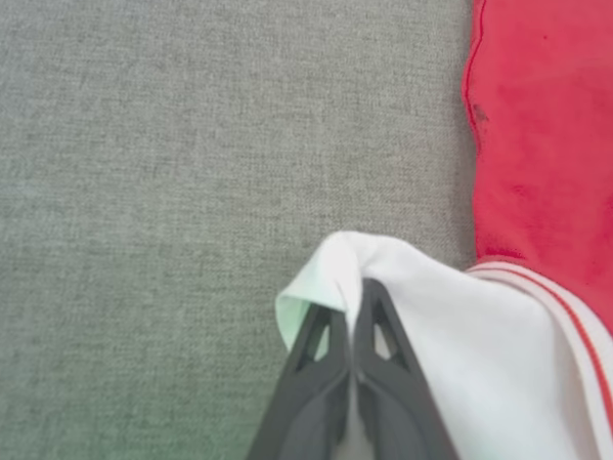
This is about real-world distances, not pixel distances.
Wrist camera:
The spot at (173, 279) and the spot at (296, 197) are 1.6 inches apart.
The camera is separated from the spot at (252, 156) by 6.2 inches.
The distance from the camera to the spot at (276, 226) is 5.8 inches.
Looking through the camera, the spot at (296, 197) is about 6.0 inches away.
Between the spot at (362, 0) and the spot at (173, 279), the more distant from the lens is the spot at (362, 0).
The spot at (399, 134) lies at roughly 6.6 inches from the camera.
